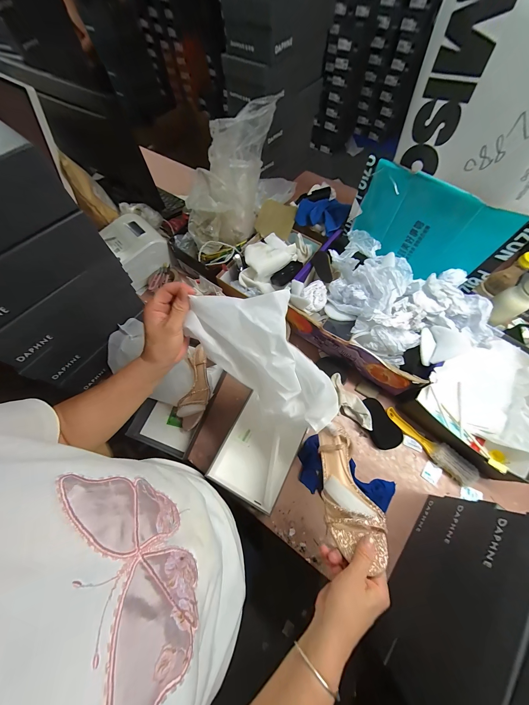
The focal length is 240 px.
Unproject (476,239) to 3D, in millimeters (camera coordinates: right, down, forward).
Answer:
(450, -240, 510)

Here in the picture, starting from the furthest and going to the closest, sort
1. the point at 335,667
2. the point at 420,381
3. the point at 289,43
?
the point at 289,43
the point at 420,381
the point at 335,667

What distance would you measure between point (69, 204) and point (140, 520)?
0.457 metres

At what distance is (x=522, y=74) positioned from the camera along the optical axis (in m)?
0.345

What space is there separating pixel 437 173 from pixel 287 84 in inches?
22.88

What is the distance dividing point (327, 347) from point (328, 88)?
2540 mm

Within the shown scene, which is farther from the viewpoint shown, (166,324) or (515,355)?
(515,355)

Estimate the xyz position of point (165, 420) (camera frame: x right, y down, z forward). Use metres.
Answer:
(-0.263, 0.179, 0.637)

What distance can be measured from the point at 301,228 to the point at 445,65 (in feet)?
1.419

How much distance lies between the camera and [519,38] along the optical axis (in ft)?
1.069

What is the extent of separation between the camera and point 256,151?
27.61 inches

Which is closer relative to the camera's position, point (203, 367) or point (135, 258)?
point (203, 367)

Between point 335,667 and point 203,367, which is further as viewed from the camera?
point 203,367

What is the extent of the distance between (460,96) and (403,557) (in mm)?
859

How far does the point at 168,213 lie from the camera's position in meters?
0.887

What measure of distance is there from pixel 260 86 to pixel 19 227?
0.784 metres

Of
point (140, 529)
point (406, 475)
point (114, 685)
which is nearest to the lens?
point (114, 685)

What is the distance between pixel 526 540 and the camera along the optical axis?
0.319 metres

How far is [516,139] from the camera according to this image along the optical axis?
0.388 meters

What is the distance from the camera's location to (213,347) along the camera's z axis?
359 millimetres

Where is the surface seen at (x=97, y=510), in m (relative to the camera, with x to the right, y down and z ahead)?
(-0.150, 0.142, 0.216)

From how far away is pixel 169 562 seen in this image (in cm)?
23.9

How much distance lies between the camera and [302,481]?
578 mm
